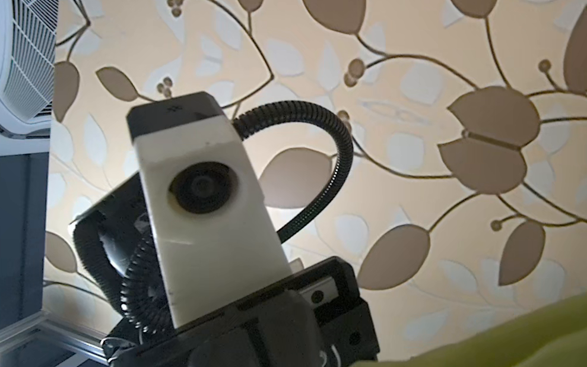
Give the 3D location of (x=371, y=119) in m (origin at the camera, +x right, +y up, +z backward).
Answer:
(0.127, 0.094, -0.617)

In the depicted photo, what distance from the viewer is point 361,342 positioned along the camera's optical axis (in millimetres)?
203

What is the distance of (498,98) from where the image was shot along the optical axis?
0.534 metres

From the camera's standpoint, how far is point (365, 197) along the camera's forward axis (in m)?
0.641

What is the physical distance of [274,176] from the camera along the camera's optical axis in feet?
2.299

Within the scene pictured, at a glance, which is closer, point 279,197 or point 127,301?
point 127,301

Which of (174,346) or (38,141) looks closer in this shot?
(174,346)

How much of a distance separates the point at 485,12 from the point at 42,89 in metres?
2.136

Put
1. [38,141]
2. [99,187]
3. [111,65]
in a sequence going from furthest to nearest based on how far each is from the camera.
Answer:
[38,141]
[99,187]
[111,65]

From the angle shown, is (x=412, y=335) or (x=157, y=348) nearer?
(x=157, y=348)

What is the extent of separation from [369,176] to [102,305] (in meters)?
0.592

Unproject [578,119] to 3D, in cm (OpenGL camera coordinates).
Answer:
(40.7, 8.8, -49.2)

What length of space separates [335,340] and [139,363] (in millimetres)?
84

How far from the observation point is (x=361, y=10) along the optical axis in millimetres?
598

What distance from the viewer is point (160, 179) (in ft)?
0.487

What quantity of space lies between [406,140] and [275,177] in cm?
23.0

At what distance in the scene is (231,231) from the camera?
0.171 metres

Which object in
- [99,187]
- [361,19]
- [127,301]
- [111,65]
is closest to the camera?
[127,301]

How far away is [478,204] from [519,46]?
8.90 inches

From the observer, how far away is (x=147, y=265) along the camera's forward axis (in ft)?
0.780

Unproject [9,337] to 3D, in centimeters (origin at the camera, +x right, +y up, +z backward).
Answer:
(-47.8, -25.5, -85.4)

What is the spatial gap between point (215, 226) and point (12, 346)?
855mm

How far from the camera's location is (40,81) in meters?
2.149
